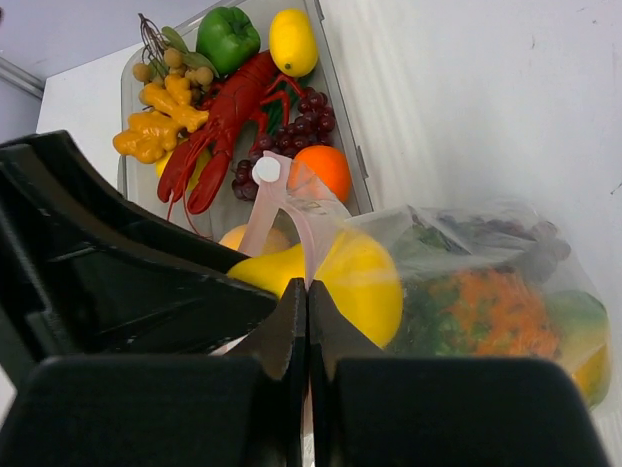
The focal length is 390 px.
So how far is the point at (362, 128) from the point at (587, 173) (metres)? 0.249
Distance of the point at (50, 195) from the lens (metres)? 0.122
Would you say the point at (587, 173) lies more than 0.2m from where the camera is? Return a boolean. true
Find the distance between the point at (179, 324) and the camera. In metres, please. 0.164
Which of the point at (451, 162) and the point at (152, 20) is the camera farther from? point at (152, 20)
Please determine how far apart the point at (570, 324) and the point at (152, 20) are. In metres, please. 0.752
